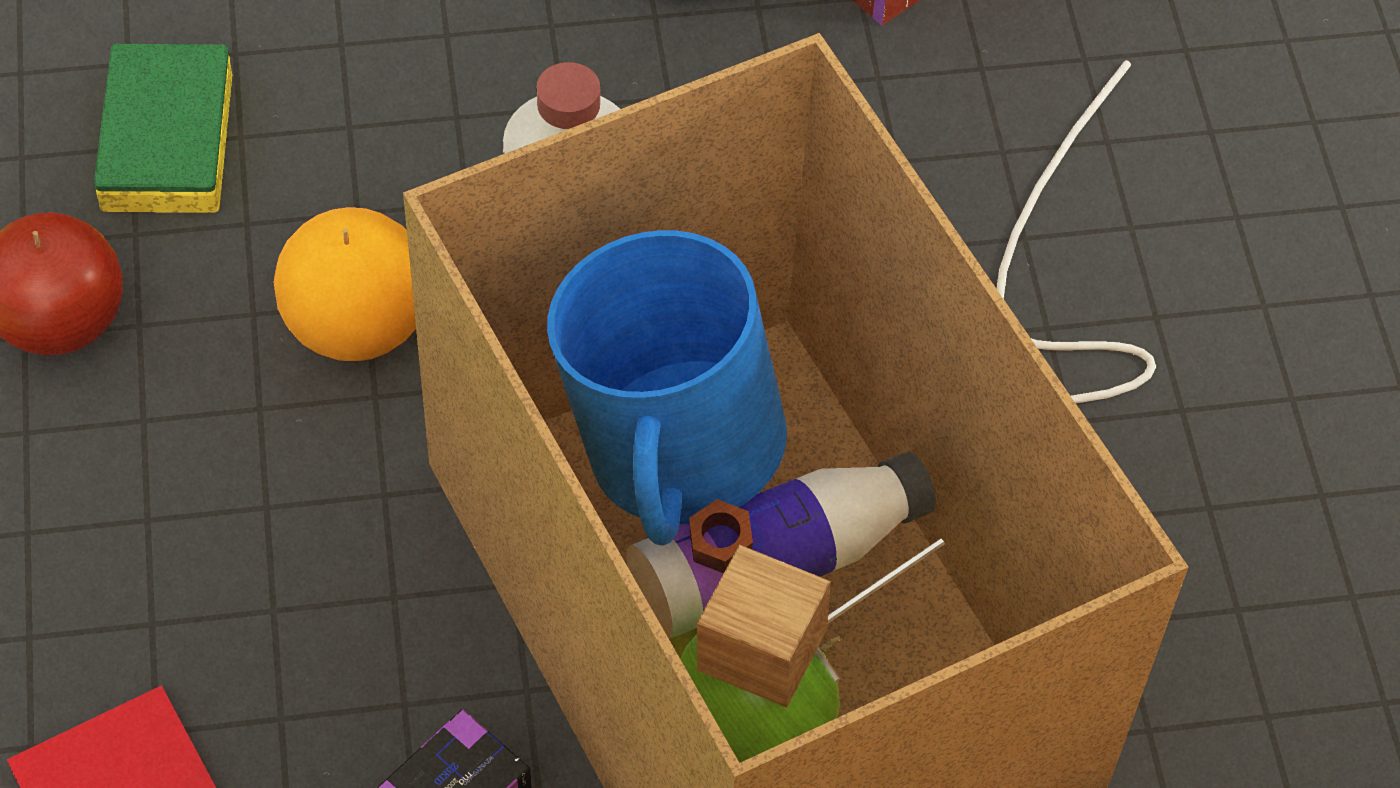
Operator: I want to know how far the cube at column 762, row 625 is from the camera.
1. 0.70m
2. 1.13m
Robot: 2
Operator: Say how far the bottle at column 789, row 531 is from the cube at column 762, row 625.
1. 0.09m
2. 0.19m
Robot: 1
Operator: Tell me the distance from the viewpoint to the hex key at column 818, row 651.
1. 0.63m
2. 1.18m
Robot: 2
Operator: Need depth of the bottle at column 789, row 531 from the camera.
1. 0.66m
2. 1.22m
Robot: 2
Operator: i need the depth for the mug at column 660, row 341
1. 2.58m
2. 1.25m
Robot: 2
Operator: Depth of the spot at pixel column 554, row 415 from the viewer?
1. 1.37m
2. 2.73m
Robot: 1
